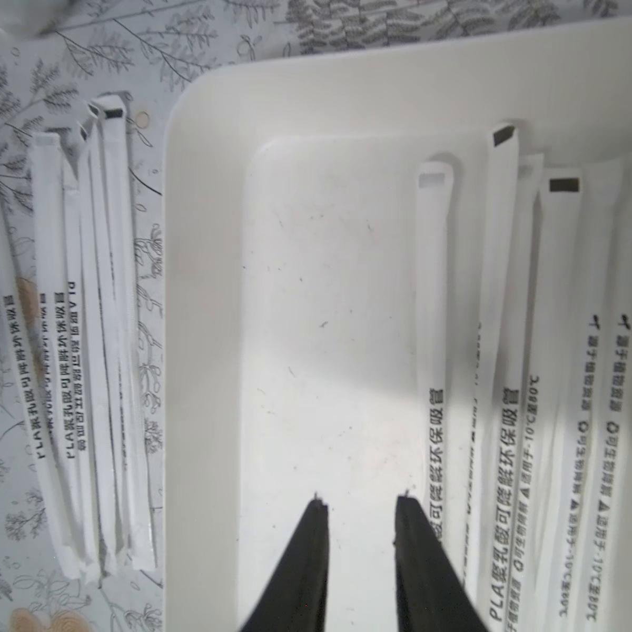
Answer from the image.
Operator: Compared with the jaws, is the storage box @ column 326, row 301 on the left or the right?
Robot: left
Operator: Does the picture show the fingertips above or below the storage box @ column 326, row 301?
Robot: below
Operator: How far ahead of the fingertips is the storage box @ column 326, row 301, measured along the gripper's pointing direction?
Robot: 3 inches
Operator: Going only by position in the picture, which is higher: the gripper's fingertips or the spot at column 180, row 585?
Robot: the gripper's fingertips
